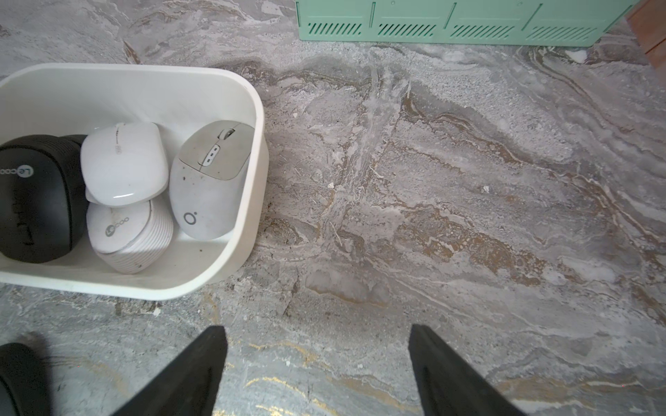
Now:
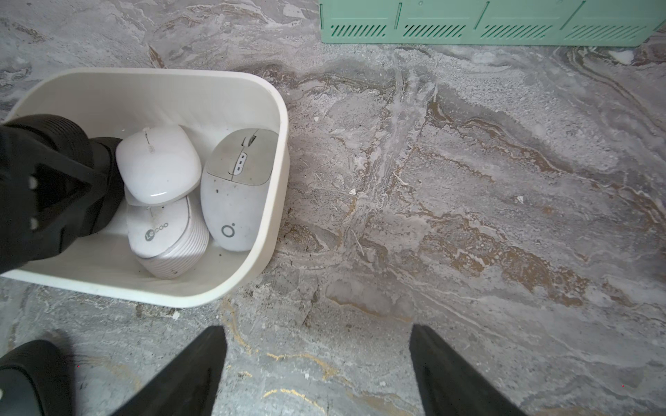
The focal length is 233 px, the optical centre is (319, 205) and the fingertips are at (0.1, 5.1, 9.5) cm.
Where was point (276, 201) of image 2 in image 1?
[253, 194]
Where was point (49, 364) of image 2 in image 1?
[24, 367]
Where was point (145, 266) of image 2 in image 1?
[107, 261]
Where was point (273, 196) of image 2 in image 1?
[249, 189]
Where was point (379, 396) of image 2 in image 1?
[357, 377]
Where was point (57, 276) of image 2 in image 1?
[31, 274]
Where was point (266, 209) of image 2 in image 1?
[243, 202]
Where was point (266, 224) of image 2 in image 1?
[243, 217]
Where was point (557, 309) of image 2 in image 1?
[518, 289]
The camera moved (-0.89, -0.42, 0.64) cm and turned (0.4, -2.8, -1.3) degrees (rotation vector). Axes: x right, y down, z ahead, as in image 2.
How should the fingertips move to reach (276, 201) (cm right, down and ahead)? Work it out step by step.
Match in image 1: (253, 194)
Lens distortion: small
With the camera's turn undone = (253, 194) rotated by (-0.4, 2.8, 1.3) degrees = (265, 194)
Shift in x = 265 - 276 = -11 px
Pixels from centre = 265 - 319 = -54 px
Depth = (focal length * move right - pixels from centre * move ahead) / shift = (233 * (-0.89) - (-54) * 0.64) / (-11) = (-207.37 - (-34.56)) / (-11) = -172.81 / (-11) = 15.7 cm
Right of the camera = (x - centre x) * depth / focal length = (276 - 319) * 15.7 / 233 = -2.9 cm
Down from the camera = (y - centre y) * depth / focal length = (201 - 205) * 15.7 / 233 = -0.3 cm
From the fingertips = (right, down, depth) - fingertips = (-2.9, -0.3, 15.7) - (0.1, 5.1, 9.5) = (-3.0, -5.4, 6.2) cm
Between the fingers? no
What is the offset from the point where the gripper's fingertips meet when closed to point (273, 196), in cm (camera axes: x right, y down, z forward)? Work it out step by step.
Match in image 1: (249, 189)
Lens distortion: small
With the camera's turn undone = (249, 189) rotated by (-0.4, 2.8, 1.3) degrees = (262, 189)
Shift in x = 262 - 273 = -11 px
Pixels from centre = 262 - 319 = -57 px
Depth = (focal length * move right - pixels from centre * move ahead) / shift = (233 * (-0.89) - (-57) * 0.64) / (-11) = (-207.37 - (-36.48)) / (-11) = -170.89 / (-11) = 15.5 cm
Right of the camera = (x - centre x) * depth / focal length = (273 - 319) * 15.5 / 233 = -3.1 cm
Down from the camera = (y - centre y) * depth / focal length = (196 - 205) * 15.5 / 233 = -0.6 cm
From the fingertips = (right, down, depth) - fingertips = (-3.1, -0.6, 15.5) - (0.1, 5.1, 9.5) = (-3.2, -5.7, 6.0) cm
Between the fingers? no
